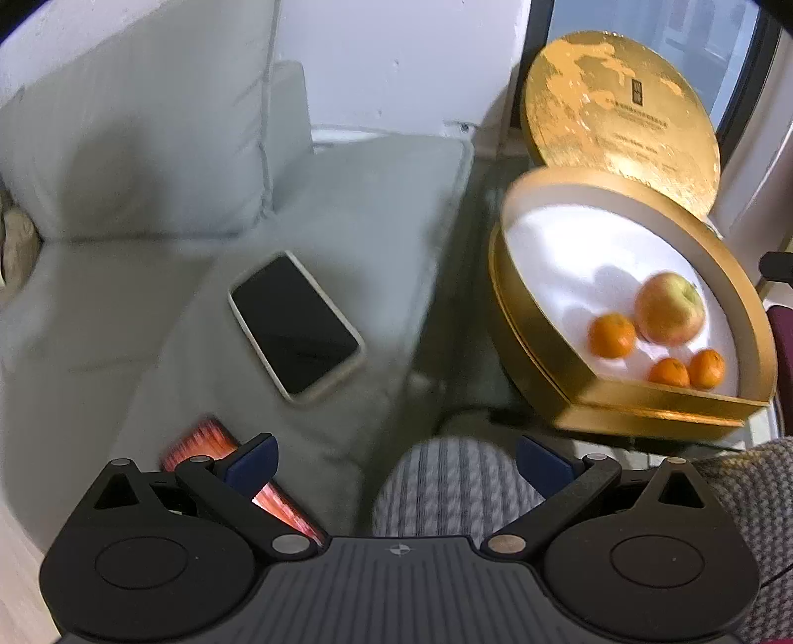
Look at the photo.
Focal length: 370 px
> Any idea how wide the pale case at pixel (296, 327) is?
[A] 4cm
[B] 16cm
[C] 8cm
C
> Looking at this photo, what's the depth of the pale case at pixel (296, 327)?
[A] 63cm
[B] 32cm
[C] 125cm
B
> Tell me the distance from the camera to the grey sofa cushion at pixel (124, 307).
[A] 43cm
[B] 25cm
A
